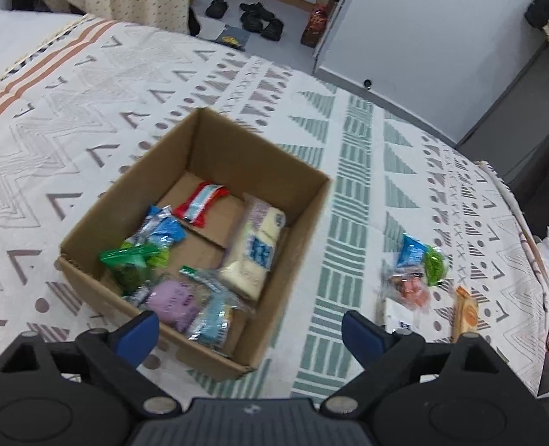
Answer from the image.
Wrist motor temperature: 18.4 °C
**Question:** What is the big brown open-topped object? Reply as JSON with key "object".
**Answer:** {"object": "cardboard box"}

**Question:** From the camera's point of view, which is nearer: the floor seen at (234, 21) or the bedspread seen at (26, 129)? Tell me briefly.
**Answer:** It looks like the bedspread is nearer.

**Question:** From where the camera sits, does the pale yellow pack seen at (255, 250) lie nearer than pixel (91, 7)? Yes or no?
**Answer:** Yes.

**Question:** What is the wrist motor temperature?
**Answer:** The wrist motor temperature is 18.4 °C.

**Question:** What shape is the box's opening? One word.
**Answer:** Rectangular

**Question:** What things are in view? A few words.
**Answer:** Open box, small colourful packets, patterned cloth, black gripper

